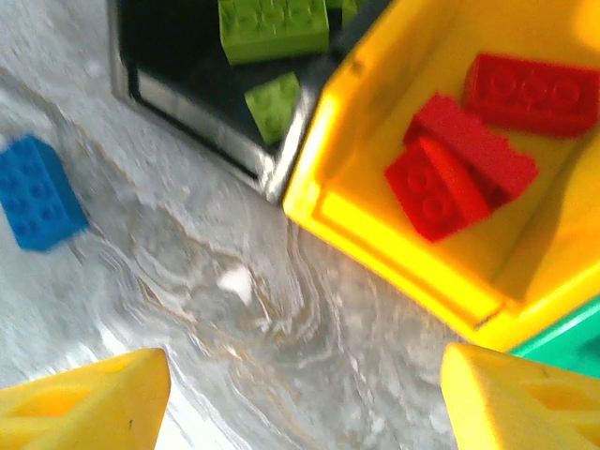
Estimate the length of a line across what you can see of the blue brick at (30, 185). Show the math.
Real span ≈ 6.7 cm
Edges: (11, 143), (57, 243)
Apparent span = √((57 − 11)² + (243 − 143)²) = 110 px
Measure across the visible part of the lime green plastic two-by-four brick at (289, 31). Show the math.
Real span ≈ 6.4 cm
Edges: (219, 31), (328, 31)
Apparent span = 328 − 219 = 109 px
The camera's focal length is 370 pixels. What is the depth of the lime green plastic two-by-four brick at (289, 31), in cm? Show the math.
Depth = focal length × real span ÷ apparent span = 370 × 6.4 ÷ 109 = 21.7 cm
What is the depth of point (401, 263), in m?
0.17
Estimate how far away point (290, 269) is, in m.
0.21
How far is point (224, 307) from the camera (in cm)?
20.6
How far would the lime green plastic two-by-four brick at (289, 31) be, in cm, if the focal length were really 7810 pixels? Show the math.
Depth = focal length × real span ÷ apparent span = 7810 × 6.4 ÷ 109 = 458.6 cm
